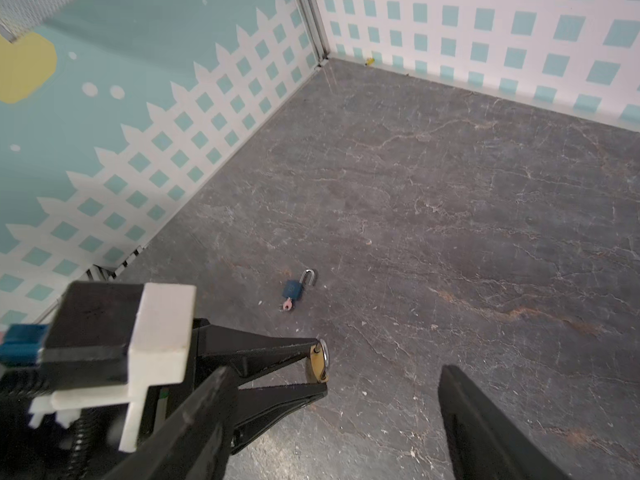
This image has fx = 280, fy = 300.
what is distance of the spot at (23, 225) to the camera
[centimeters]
About 51.8 cm.
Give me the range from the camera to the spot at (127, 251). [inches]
Estimated at 26.0 in.
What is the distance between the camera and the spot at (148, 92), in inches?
The depth is 21.4 in.
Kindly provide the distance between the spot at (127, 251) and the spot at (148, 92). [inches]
Best guess: 13.0 in.
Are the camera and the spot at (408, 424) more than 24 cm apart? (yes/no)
yes
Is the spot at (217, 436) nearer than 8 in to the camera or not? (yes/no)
yes
